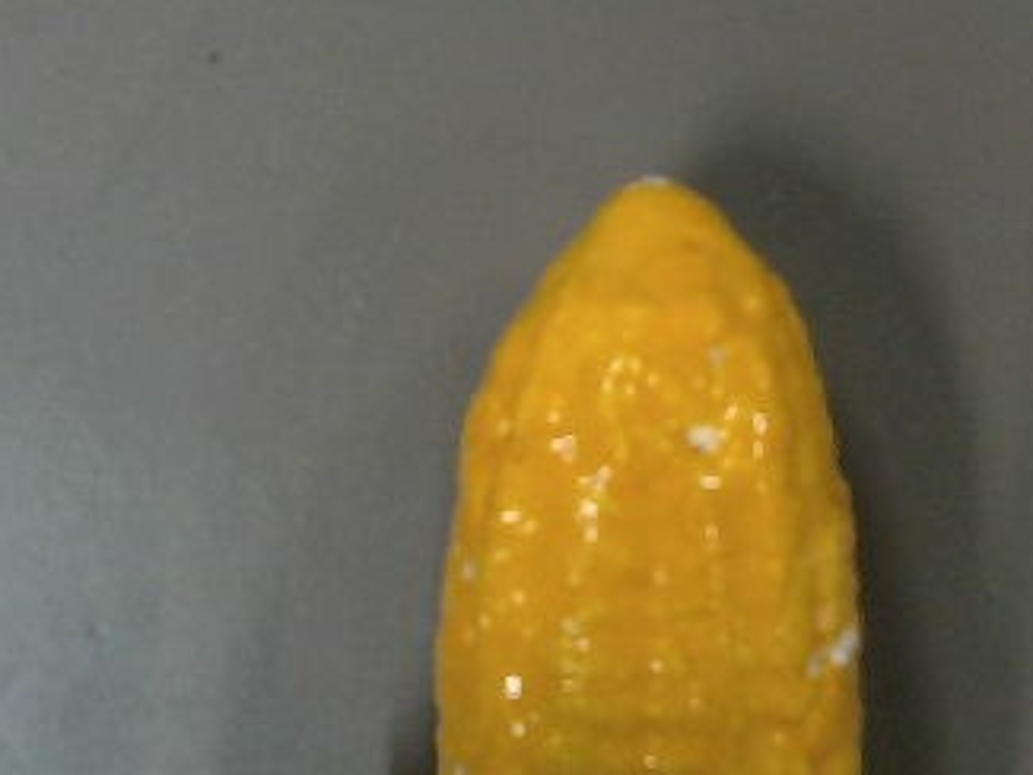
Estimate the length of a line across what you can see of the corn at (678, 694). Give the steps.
Actual size ≈ 3.6 cm
Edge pixels: (440, 698), (857, 692)
Size in pixels = √((857 - 440)² + (698 - 692)²) = 417 px
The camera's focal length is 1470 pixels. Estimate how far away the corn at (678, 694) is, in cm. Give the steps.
Depth = focal length · actual size / size in pixels = 1470 · 3.6 / 417 = 12.7 cm
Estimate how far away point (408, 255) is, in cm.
15.3
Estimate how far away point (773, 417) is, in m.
0.123
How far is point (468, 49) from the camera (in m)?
0.149
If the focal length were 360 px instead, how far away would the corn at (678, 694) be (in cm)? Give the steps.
Depth = focal length · actual size / size in pixels = 360 · 3.6 / 417 = 3.1 cm
